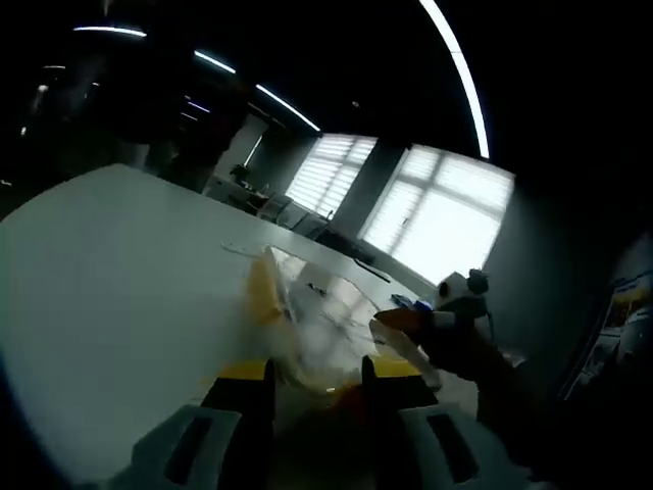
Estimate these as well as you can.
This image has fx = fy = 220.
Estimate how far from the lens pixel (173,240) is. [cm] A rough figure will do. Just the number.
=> 32
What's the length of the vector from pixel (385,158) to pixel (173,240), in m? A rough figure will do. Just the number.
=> 3.33
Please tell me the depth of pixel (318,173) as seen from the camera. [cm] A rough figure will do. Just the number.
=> 390
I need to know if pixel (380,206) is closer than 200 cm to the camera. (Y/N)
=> N
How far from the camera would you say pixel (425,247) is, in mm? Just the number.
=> 2412
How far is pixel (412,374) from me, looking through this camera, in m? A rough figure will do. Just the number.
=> 0.08
